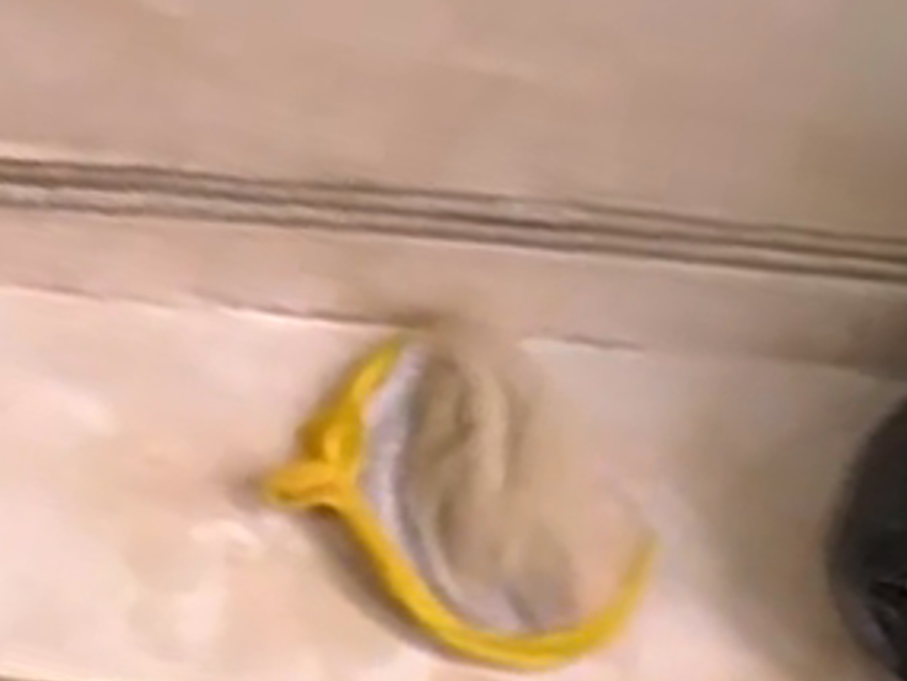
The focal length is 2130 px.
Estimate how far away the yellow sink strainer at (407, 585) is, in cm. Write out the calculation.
Endpoints: (320, 402), (605, 646)
Physical span: about 10.7 cm
Span in the image = sqrt((605 - 320)^2 + (646 - 402)^2) = 375 px
Distance from the camera = focal length * physical span / span in the image = 2130 * 10.7 / 375 = 60.8 cm
